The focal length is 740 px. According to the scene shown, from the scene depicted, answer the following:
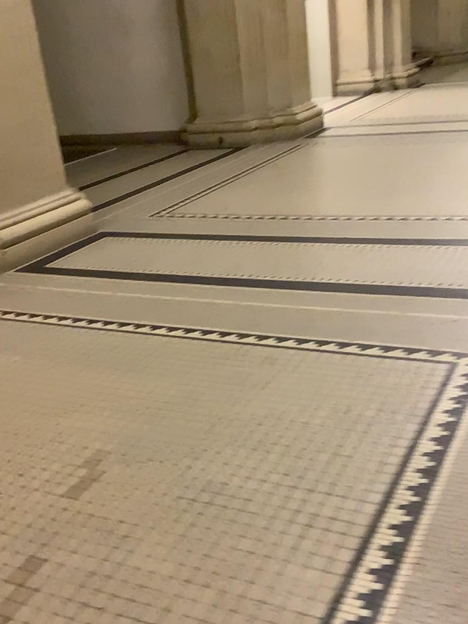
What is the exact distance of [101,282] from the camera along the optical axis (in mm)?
3650

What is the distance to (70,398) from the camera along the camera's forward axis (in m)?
2.47

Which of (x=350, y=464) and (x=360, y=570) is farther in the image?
(x=350, y=464)

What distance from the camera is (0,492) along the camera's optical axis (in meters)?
1.98

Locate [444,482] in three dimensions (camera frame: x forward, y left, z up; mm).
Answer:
(1802, -516, -417)

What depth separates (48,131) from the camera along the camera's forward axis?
4.42m

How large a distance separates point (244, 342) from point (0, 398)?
89 cm

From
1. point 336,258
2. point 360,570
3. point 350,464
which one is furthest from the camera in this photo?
point 336,258

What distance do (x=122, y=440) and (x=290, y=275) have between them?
152cm

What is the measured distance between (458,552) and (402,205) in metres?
3.06

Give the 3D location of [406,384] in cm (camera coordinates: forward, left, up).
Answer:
(231, -54, -23)

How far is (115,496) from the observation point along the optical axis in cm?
190

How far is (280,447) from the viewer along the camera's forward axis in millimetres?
2039

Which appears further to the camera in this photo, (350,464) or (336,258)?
(336,258)

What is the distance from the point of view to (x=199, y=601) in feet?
4.94

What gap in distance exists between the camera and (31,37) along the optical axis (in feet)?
13.2

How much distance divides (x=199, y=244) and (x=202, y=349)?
148 centimetres

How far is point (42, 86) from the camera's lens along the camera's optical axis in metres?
4.32

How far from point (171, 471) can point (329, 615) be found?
68cm

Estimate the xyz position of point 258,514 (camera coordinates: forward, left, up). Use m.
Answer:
(1.76, -0.06, -0.48)

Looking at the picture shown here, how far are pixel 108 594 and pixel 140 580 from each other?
0.07 metres

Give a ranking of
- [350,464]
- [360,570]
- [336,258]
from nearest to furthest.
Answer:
[360,570]
[350,464]
[336,258]

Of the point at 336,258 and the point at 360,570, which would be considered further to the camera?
the point at 336,258
